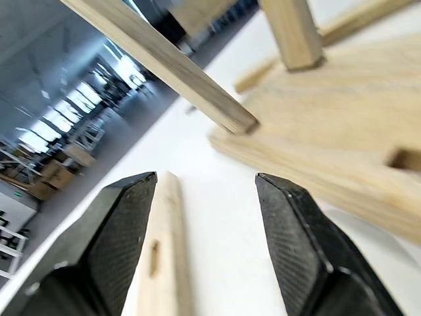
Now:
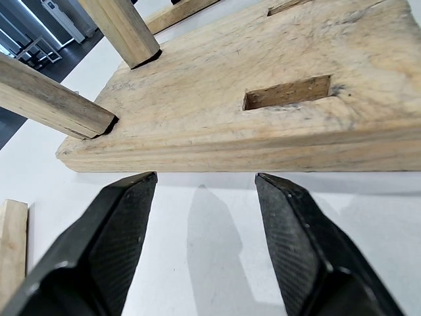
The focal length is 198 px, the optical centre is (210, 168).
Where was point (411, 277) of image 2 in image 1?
out of view
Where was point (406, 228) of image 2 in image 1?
out of view
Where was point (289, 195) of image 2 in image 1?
on the gripper
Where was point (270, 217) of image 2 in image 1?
on the gripper
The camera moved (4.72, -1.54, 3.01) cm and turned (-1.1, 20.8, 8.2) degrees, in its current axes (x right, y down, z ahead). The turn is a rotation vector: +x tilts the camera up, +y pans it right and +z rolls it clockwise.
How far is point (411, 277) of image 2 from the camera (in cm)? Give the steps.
Match in image 1: out of view, so can't triangulate
Estimated depth ≈ 6.9 cm
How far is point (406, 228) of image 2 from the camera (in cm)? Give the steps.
Match in image 1: out of view, so can't triangulate
Estimated depth ≈ 7.5 cm
